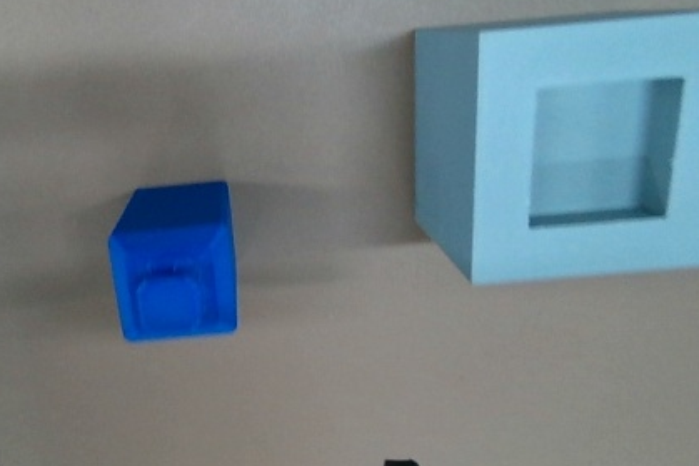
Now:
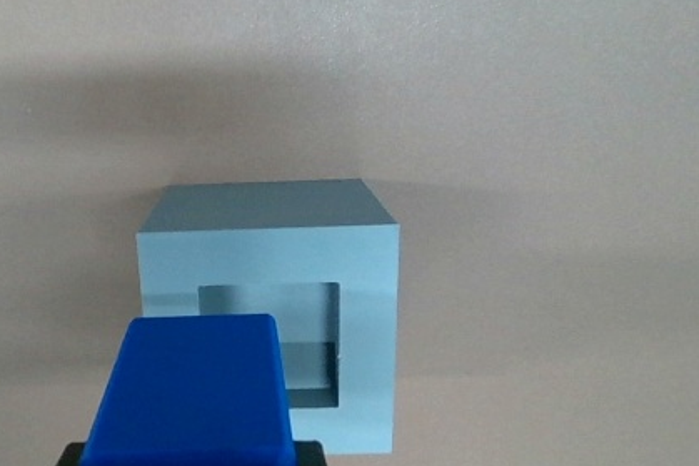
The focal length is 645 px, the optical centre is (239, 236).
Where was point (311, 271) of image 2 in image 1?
[657, 65]
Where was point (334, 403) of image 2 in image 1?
[657, 215]
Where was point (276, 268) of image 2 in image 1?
[620, 64]
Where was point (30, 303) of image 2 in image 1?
[262, 164]
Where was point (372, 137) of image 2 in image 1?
out of view
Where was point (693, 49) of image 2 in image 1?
out of view
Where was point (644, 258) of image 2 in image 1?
out of view
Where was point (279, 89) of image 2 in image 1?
out of view
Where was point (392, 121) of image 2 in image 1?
out of view
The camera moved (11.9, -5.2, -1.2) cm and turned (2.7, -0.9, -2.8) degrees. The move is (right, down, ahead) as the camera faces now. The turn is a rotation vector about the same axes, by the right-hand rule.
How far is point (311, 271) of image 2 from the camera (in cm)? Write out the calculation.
Same point in image 1: (657, 65)
Lens distortion: small
Corrected for the turn = (657, 65) rotated by (-2.7, 0.9, 2.8) degrees = (674, 116)
Parallax in x = 674 - 311 = 363 px
Pixels from centre = 674 - 239 = 435 px
Depth = (focal length · move right - pixels from centre · move ahead) / parallax = (645 · 11.9 - 435 · (-1.2)) / 363 = (7675.5 - (-522)) / 363 = 8197.5 / 363 = 22.6 cm
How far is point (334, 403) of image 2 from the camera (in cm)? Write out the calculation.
Same point in image 1: (657, 215)
Lens distortion: small
Corrected for the turn = (657, 215) rotated by (-2.7, 0.9, 2.8) degrees = (671, 266)
Parallax in x = 671 - 334 = 337 px
Pixels from centre = 671 - 239 = 432 px
Depth = (focal length · move right - pixels from centre · move ahead) / parallax = (645 · 11.9 - 432 · (-1.2)) / 337 = (7675.5 - (-518.4)) / 337 = 8193.9 / 337 = 24.3 cm
